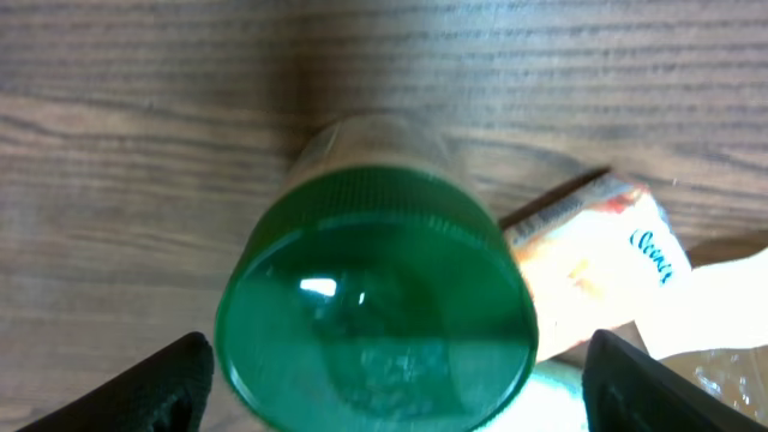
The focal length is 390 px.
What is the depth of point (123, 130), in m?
0.144
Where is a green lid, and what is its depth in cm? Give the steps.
Location: (377, 336)
Edge pixels: (222, 299), (529, 299)
Size in the image = 529 - 222 = 307 px
True size ≈ 5.9 cm
Depth = focal length × true size / size in the image = 390 × 5.9 / 307 = 7.5 cm
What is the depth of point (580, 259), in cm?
13.6
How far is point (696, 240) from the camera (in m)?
0.164
